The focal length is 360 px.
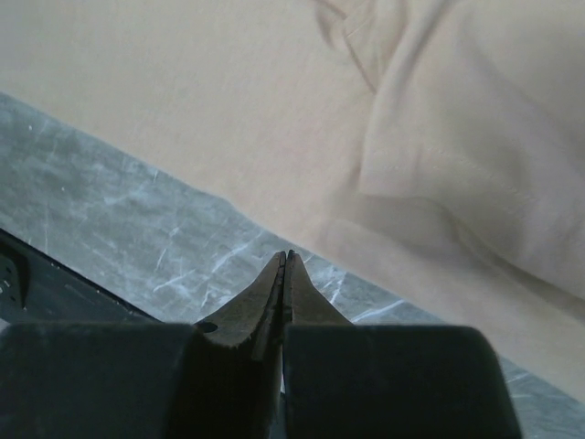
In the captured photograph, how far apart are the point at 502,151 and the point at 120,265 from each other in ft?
0.87

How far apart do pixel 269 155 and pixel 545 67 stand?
0.12 m

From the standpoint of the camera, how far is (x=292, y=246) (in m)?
0.21

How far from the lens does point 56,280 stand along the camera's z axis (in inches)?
12.29

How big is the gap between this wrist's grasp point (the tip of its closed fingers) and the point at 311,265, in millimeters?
66

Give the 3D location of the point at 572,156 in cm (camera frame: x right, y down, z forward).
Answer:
(11.0, -2.5, 14.3)

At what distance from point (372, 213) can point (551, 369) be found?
13.0cm

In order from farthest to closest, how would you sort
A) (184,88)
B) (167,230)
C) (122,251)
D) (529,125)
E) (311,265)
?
(122,251)
(167,230)
(311,265)
(184,88)
(529,125)

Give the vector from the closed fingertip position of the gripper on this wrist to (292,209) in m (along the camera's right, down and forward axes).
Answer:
(0.001, -0.023, 0.050)

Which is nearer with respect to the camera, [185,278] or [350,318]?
[350,318]

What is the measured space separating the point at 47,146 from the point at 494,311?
0.969 feet

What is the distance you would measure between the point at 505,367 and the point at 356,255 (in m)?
0.11

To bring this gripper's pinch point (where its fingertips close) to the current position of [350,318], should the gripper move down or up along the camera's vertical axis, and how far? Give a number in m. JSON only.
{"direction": "down", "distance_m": 0.044}

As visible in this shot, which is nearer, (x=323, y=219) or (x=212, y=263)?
(x=323, y=219)

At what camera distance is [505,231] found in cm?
16.6

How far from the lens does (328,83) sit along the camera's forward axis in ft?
0.52

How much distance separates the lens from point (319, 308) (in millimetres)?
88

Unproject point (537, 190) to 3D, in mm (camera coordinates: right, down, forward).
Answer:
(102, -12, 153)

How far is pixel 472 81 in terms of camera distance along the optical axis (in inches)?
5.61

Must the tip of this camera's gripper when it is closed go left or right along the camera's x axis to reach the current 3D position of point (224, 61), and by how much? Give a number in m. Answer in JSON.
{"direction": "left", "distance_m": 0.031}

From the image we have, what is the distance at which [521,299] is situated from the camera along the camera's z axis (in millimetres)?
179

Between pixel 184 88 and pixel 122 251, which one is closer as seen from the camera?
pixel 184 88

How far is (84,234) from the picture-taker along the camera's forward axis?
0.891ft

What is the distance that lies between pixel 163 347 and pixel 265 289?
70 millimetres

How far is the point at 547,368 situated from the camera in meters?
0.19

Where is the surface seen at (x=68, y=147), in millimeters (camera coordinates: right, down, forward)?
(-153, -46, 235)

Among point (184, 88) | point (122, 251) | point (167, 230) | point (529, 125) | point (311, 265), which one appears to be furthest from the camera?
point (122, 251)
